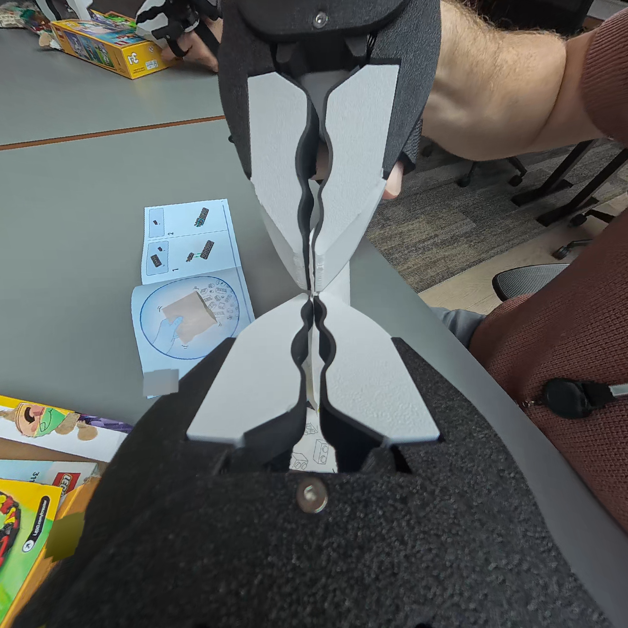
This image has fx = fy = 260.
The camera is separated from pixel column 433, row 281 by 128 cm.
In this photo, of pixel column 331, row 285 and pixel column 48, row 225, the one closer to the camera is pixel column 331, row 285.
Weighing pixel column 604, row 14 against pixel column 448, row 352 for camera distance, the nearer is pixel column 448, row 352.
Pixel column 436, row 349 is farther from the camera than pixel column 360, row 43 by 17 cm.
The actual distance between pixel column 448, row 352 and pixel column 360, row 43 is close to 25 cm.
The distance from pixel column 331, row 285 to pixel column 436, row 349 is 17 cm.
